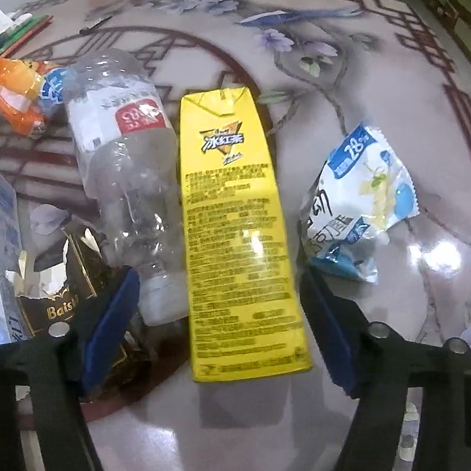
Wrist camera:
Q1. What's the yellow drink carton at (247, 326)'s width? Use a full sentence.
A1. Width-wise, the yellow drink carton at (247, 326) comes in at 4 centimeters.

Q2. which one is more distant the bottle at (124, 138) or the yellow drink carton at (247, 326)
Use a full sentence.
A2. For the bottle at (124, 138) versus the yellow drink carton at (247, 326), the deeper object is the bottle.

